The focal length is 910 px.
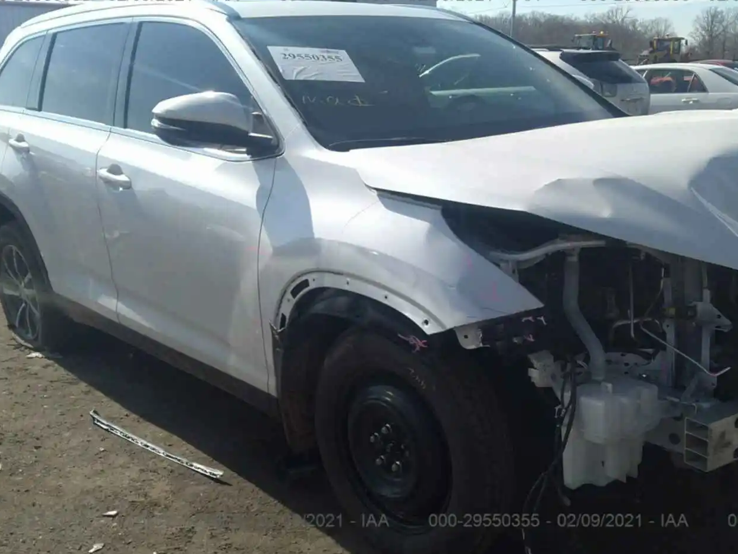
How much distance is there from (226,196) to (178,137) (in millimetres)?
281

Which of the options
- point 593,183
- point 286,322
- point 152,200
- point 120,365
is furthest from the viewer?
point 120,365

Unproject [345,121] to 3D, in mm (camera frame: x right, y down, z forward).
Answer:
(-86, -569, 3347)

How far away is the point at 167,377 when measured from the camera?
507 centimetres

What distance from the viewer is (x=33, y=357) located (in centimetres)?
546

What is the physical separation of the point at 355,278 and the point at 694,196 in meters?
1.05

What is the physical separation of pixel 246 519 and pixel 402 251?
4.66ft

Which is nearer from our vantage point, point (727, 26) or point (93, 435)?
point (93, 435)

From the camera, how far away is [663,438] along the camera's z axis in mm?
2610

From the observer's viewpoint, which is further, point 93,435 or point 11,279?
point 11,279

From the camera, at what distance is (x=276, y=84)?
340 cm

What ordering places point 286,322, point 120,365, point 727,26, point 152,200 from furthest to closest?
point 727,26 → point 120,365 → point 152,200 → point 286,322

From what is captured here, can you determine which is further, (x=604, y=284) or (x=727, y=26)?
(x=727, y=26)

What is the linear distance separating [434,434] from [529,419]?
0.30m

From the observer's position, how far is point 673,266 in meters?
2.68

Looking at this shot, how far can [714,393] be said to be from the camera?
8.83 ft

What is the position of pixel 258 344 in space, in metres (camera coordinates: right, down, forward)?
(-0.41, 0.25, 3.41)

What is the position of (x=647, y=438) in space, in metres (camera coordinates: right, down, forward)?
(0.83, 0.48, 2.65)

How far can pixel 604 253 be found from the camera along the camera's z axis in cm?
286

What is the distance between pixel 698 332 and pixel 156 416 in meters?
2.81

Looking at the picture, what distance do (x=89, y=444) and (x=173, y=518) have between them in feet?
2.95

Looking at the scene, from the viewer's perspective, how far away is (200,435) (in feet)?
14.1

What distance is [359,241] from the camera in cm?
287
